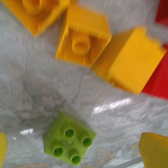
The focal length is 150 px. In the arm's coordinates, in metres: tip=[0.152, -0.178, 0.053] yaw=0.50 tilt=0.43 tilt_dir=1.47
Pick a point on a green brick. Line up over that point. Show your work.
Green brick: at (69, 142)
Where the gripper would land: (66, 129)
Error right in the image: about 0.003 m
Error up in the image: about -0.013 m
Image right, in the arm's axes = (cos(yaw), sin(yaw)) = (cos(0.50), sin(0.50)) = (0.878, 0.479)
Image up, in the arm's axes = (-sin(yaw), cos(yaw)) = (-0.479, 0.878)
Move = error right * image right + error up * image up = 0.003 * (0.878, 0.479) + (-0.013) * (-0.479, 0.878) = (0.009, -0.010) m
Goal = tip + move = (0.152, -0.178) + (0.009, -0.010) = (0.161, -0.188) m
Length of the move = sqrt(0.009^2 + (-0.010)^2) = 0.013 m
Lined up before the move (within 0.02 m)? 0.013 < 0.02, so yes
